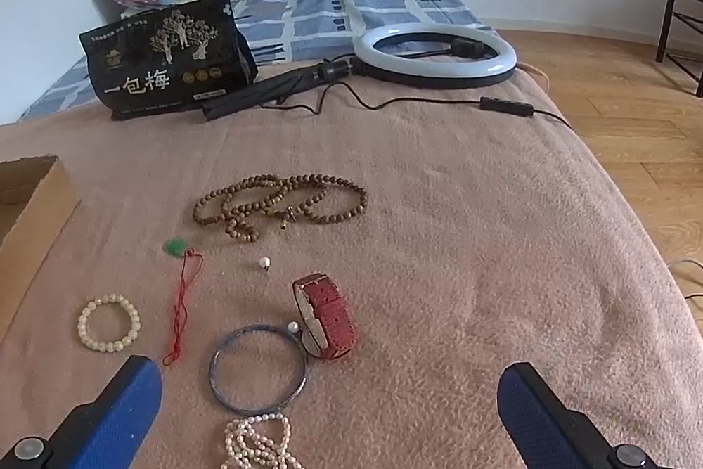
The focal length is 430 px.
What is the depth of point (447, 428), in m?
0.240
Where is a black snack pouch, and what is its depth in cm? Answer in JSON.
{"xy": [159, 60], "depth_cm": 52.5}
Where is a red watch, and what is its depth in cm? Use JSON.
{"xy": [327, 327], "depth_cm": 25.4}
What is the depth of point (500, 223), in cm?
35.5
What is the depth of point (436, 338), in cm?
28.7
